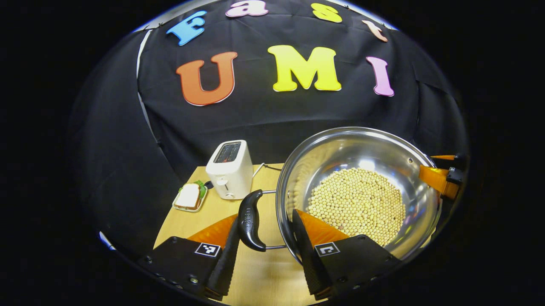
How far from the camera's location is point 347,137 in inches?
7.79

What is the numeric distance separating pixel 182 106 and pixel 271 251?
2.506 feet

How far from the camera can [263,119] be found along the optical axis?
622 millimetres

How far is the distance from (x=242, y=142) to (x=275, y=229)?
14.59 inches

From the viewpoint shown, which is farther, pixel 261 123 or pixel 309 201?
pixel 261 123

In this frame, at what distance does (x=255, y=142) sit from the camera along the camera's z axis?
0.683 metres

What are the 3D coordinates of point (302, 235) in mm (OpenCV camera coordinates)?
(26, 75, 93)

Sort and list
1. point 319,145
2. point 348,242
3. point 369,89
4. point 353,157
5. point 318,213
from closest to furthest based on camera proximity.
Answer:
point 348,242, point 318,213, point 319,145, point 353,157, point 369,89

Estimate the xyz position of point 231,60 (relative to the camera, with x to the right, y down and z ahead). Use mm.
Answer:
(-180, -492, 448)

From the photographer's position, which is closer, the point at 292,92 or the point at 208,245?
the point at 208,245

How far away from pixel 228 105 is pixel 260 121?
0.570ft

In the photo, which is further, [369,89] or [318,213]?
[369,89]

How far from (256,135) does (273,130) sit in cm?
8.9

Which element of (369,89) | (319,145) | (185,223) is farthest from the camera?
(369,89)

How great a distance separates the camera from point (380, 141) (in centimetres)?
18.6

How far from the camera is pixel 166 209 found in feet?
1.919

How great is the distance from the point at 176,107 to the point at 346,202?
780mm

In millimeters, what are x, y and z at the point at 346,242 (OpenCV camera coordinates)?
(52, 69, 65)

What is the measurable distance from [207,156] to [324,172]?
64.6 cm

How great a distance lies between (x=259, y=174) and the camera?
1.839 ft

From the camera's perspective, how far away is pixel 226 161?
1.340 ft

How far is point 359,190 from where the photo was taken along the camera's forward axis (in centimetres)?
18.7

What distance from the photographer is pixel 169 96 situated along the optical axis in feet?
1.598
